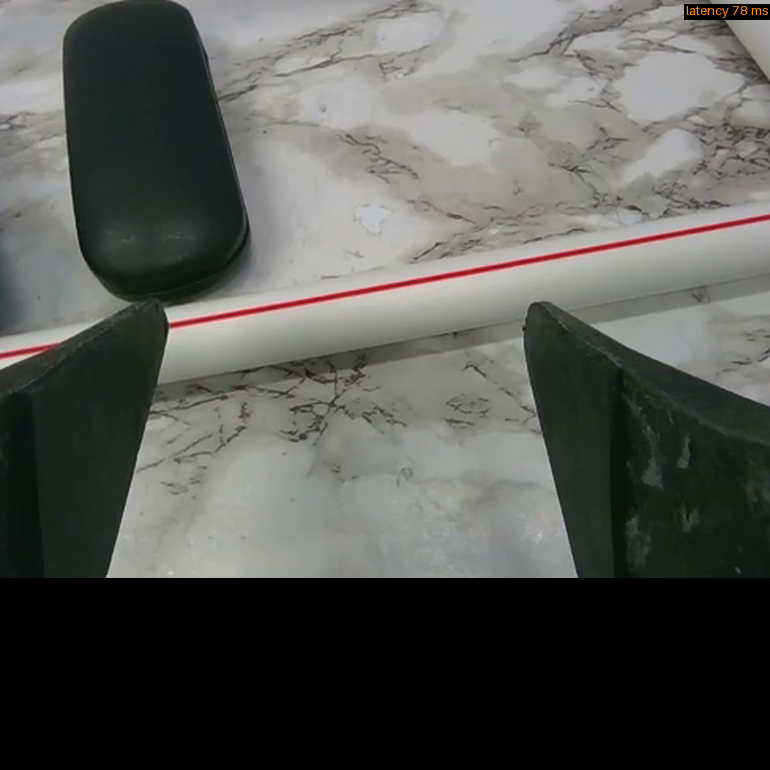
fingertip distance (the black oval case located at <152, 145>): 127 mm
